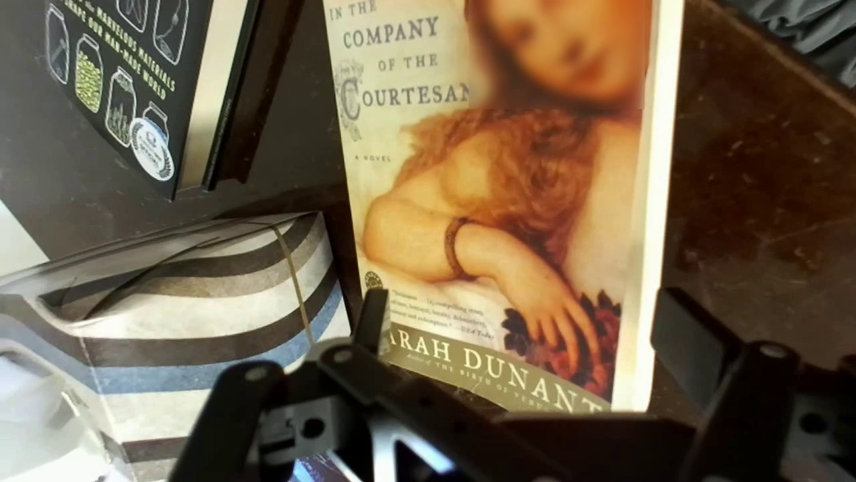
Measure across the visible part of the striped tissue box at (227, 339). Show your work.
Actual size ~ 13.5 cm
Edges: (65, 379), (345, 311)
Size in pixels = sqrt((345 - 65)**2 + (379 - 311)**2) = 288 px
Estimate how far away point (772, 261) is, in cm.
16.9
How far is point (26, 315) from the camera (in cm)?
19.0
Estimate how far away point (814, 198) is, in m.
0.16
